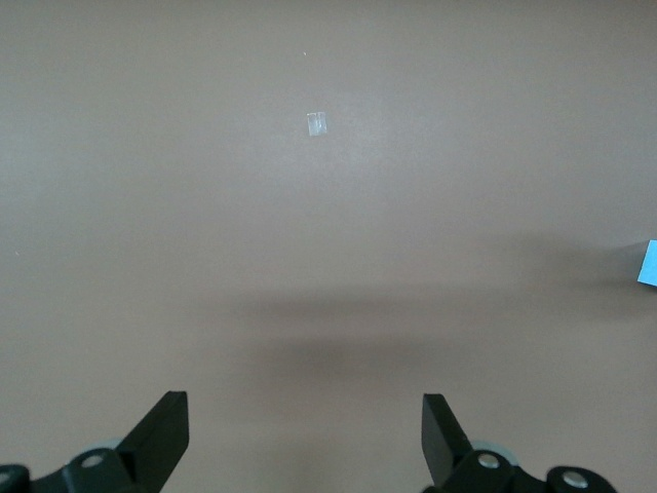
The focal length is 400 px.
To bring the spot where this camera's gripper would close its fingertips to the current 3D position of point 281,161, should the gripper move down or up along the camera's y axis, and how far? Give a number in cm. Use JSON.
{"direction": "up", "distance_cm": 18.4}

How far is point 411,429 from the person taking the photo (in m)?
0.584

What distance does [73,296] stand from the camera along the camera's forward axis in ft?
1.897

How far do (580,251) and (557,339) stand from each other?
0.420 feet

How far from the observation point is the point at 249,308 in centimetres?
57.1

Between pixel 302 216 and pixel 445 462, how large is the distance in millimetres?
453

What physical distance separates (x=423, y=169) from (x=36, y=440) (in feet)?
2.320

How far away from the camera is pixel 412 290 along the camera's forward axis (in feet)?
1.835

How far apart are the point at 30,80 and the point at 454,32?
577mm

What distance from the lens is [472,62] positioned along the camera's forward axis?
1.705 feet

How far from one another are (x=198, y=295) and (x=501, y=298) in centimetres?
43.0

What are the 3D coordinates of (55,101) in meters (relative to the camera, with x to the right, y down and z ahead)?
(-0.381, -0.207, 0.545)

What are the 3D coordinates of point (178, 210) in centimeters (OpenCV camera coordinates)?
(-21.6, -5.7, 55.7)

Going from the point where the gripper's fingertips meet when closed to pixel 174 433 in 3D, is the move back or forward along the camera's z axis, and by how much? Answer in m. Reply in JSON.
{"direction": "back", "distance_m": 0.027}

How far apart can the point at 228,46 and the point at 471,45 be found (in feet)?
1.055

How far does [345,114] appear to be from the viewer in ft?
1.751

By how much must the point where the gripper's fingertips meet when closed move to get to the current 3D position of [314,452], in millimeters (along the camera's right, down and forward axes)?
(-15, 240, 430)

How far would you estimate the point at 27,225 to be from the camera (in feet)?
1.862

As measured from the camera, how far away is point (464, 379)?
57.2 centimetres

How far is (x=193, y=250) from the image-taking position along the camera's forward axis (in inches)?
22.19

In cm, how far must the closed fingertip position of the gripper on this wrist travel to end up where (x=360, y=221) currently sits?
40.3

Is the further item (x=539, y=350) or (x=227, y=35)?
(x=539, y=350)

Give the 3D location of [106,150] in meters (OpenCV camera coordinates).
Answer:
(-0.314, -0.140, 0.551)
